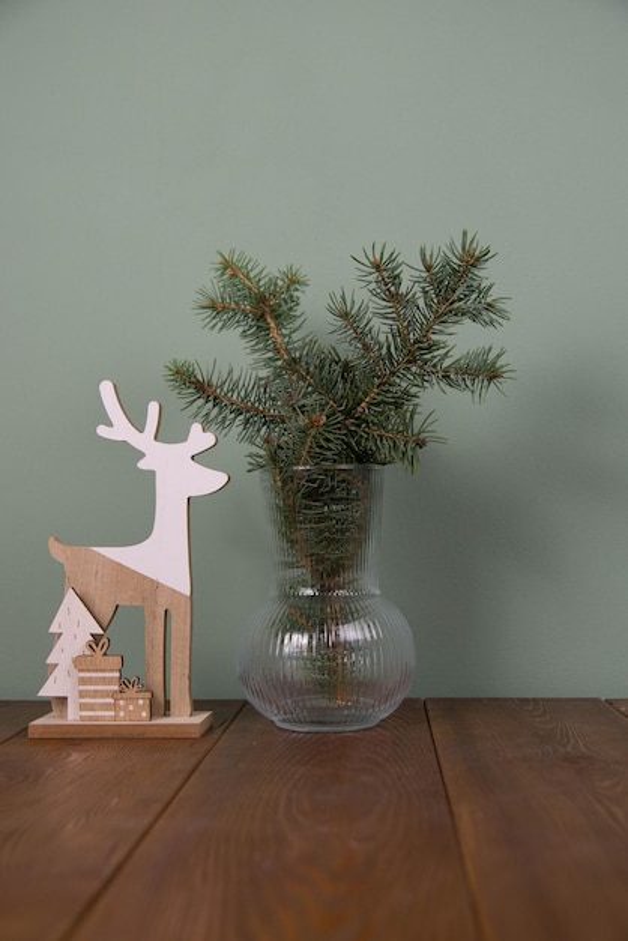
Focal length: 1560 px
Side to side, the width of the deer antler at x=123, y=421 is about 4.2 cm.
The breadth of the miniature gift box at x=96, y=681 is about 3.0 cm.
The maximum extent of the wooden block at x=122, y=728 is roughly 13.4 cm.
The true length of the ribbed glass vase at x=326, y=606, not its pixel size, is 19.6 cm.
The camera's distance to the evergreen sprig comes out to 118.5 cm.
